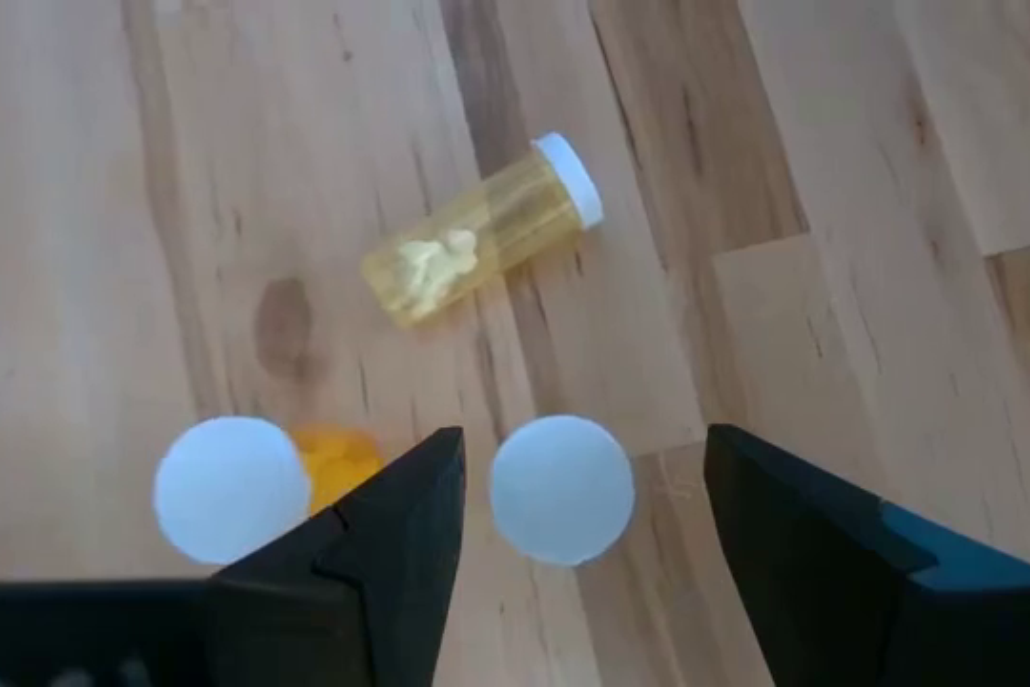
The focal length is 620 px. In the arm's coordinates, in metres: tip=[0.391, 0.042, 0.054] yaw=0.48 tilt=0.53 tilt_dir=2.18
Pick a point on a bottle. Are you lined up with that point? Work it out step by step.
Bottle: at (531, 208)
Where the gripper would land: (596, 449)
Error right in the image ≈ -0.016 m
Error up in the image ≈ 0.066 m
Image right, in the arm's axes = (cos(yaw), sin(yaw)) = (cos(0.48), sin(0.48)) = (0.887, 0.462)
Image up, in the arm's axes = (-sin(yaw), cos(yaw)) = (-0.462, 0.887)
Move = error right × image right + error up × image up = -0.016 × (0.887, 0.462) + 0.066 × (-0.462, 0.887) = (-0.045, 0.051) m
Target = tip + move = (0.391, 0.042) + (-0.045, 0.051) = (0.346, 0.093) m
Length of the move = √((-0.045)² + 0.051²) = 0.068 m
Lined up (within 0.02 m)? 0.068 ≥ 0.02, so no
